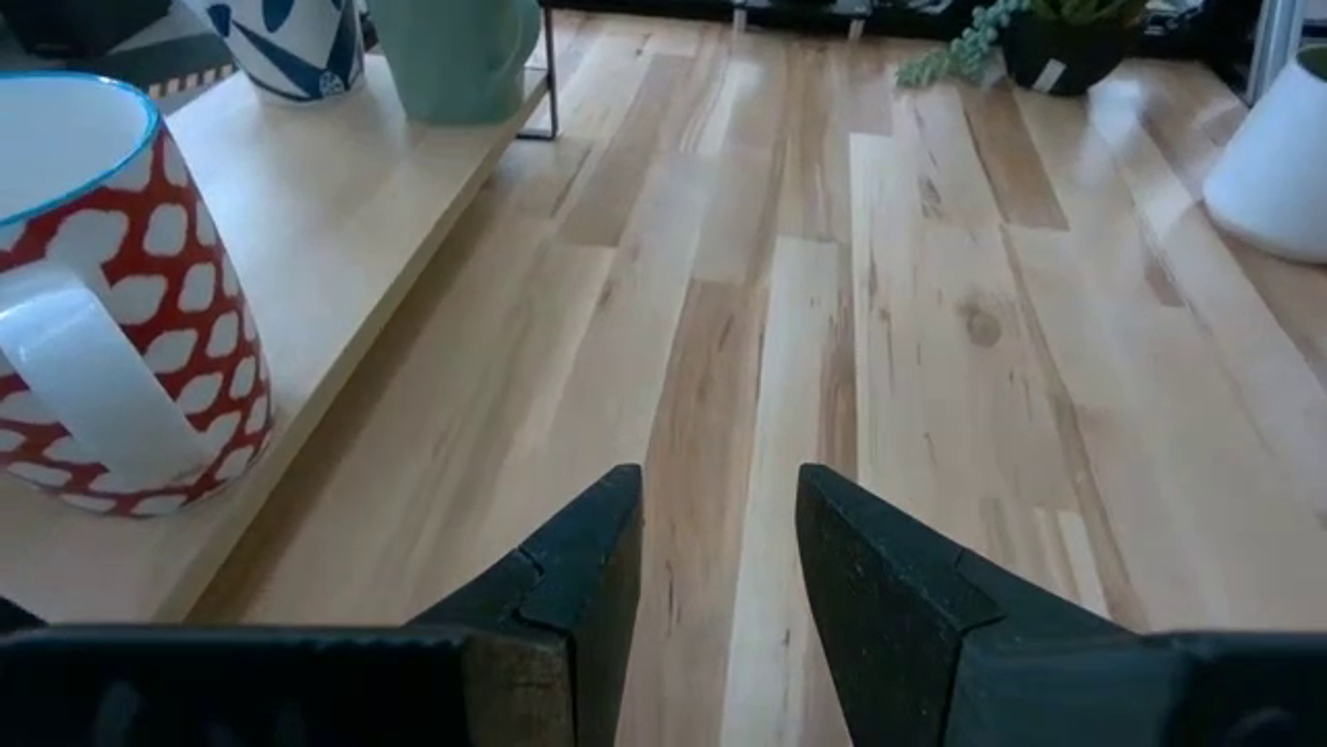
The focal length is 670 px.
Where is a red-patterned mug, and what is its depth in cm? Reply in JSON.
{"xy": [135, 401], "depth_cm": 14.4}
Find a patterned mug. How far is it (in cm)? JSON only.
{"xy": [293, 38], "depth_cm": 36.6}
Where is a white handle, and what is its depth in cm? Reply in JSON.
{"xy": [79, 366], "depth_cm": 13.4}
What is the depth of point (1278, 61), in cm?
52.2
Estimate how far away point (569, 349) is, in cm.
32.2
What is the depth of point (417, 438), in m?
0.283
